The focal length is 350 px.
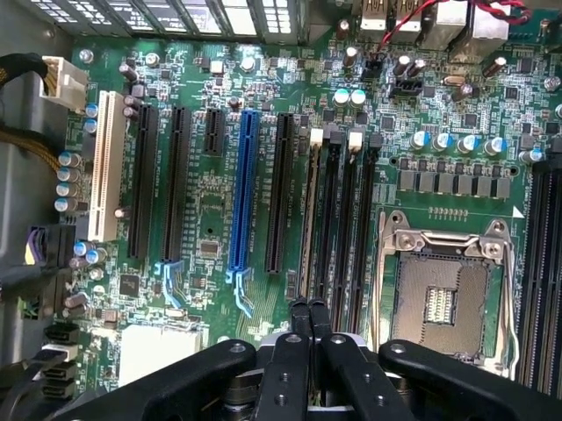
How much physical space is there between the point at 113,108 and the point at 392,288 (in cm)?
18.7

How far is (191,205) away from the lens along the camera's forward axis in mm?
206

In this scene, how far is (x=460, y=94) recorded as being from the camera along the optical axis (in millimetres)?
185

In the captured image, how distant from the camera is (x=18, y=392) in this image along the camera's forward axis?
6.95 inches

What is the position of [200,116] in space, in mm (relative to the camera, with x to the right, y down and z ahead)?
(-47, -58, 205)

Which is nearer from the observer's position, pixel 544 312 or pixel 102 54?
pixel 544 312

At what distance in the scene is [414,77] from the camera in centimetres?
19.5

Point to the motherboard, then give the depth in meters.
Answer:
(210, 202), 0.205 meters

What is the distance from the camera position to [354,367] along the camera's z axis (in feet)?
0.303

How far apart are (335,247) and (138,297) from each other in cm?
12.2

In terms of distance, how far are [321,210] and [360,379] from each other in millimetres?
120

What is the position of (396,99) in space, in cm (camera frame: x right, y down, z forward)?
(6.6, -6.6, 19.6)

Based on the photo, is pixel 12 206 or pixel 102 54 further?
pixel 102 54

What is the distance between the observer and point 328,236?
0.196 meters

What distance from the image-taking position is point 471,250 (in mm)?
191

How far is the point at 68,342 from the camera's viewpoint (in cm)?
20.6

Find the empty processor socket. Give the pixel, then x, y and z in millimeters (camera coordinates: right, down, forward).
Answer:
(443, 303), at (92, 50, 193)

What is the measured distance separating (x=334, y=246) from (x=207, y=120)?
0.102 meters

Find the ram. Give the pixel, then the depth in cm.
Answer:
(307,218), 19.7 cm
